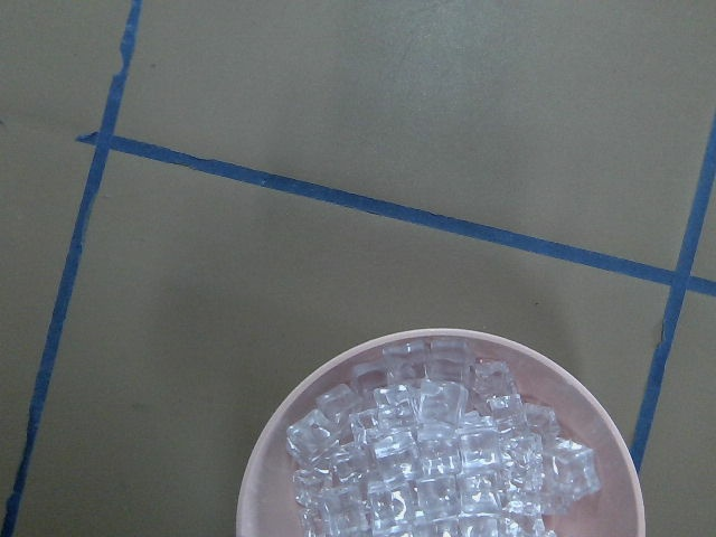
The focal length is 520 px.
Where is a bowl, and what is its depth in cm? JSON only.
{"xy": [266, 509], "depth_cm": 28.5}
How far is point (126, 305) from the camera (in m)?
0.357
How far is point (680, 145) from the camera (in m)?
0.349
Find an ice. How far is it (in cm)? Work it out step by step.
Location: (441, 403)
Endpoints: (418, 400), (464, 404)
Size in the image = √((464 − 418)² + (404 − 400)²) = 46 px
Actual size ≈ 2.6 cm
Depth = focal length × actual size / size in the image = 520 × 2.6 / 46 = 29.4 cm
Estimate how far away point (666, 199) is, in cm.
34.9
